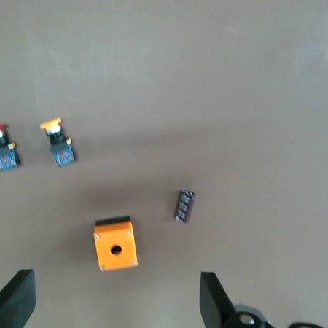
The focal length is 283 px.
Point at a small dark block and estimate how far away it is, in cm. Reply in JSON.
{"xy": [185, 205], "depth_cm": 55.9}
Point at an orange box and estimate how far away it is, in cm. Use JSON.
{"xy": [116, 245], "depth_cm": 54.0}
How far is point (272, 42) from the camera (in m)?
0.51
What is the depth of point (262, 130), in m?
0.56
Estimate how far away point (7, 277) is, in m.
0.59
